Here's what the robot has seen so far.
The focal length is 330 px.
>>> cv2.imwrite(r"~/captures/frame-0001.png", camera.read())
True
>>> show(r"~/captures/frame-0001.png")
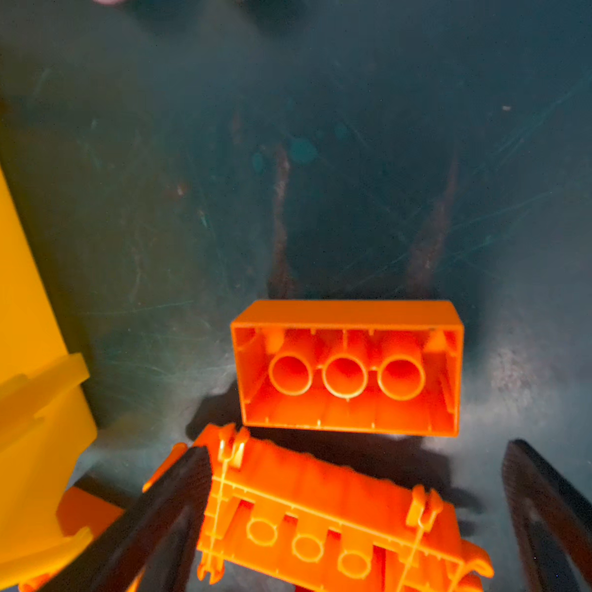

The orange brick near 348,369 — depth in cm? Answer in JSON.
{"estimate_cm": 9.7}
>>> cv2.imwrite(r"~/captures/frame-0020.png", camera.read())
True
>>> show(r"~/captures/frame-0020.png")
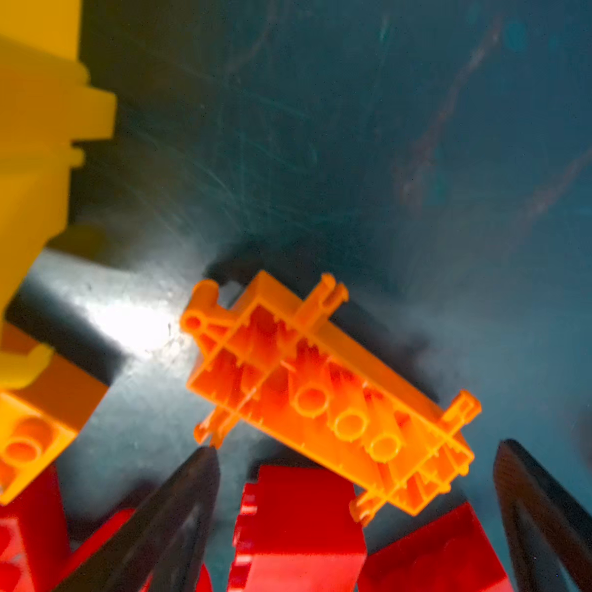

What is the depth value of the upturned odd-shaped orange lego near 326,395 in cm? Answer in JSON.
{"estimate_cm": 9.7}
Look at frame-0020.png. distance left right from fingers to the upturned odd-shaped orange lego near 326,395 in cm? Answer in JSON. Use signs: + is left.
{"left_cm": 0.4}
